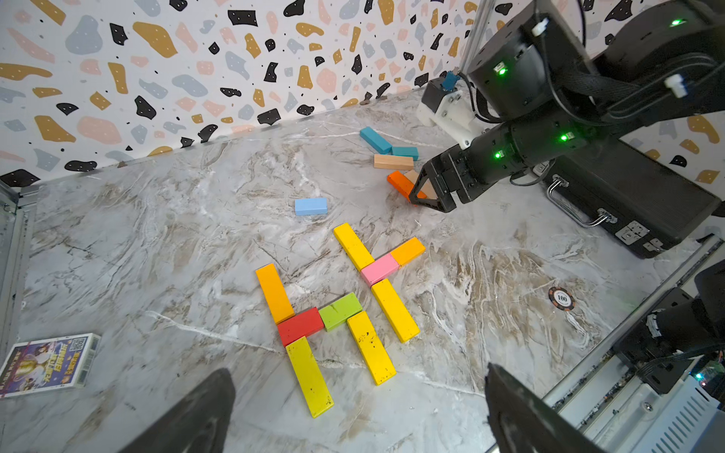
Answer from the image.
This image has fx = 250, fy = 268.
The estimated depth of the laid-out building blocks at column 339, row 312 from the camera is 37.4 cm.
Along the camera's viewing axis, the spot at pixel column 639, row 104 is 19.2 cm out.
Between the spot at pixel column 583, row 391 and the spot at pixel column 134, row 159, the one that comes first in depth is the spot at pixel column 583, row 391.
The distance between the lens and the spot at pixel column 522, row 48 is 20.5 cm.
From where the picture was taken, the spot at pixel column 242, row 83 is about 56.1 cm away.
The z-distance from the camera to the spot at pixel column 258, row 271 is 40.1 cm.
The estimated depth of the spot at pixel column 78, row 269 from the camera is 40.0 cm.
